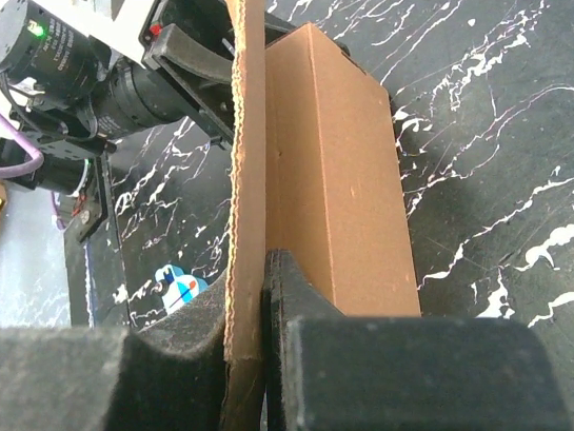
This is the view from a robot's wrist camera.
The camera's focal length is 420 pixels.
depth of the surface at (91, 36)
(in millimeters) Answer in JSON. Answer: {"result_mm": 283}
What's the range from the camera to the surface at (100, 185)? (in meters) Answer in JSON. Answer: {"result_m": 0.565}
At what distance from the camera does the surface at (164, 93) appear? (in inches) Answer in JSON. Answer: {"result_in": 10.9}
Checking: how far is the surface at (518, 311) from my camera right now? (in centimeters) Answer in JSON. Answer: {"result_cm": 21.3}
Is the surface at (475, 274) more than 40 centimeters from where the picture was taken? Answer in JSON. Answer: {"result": false}
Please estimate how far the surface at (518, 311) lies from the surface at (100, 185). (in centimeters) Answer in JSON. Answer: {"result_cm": 52.2}
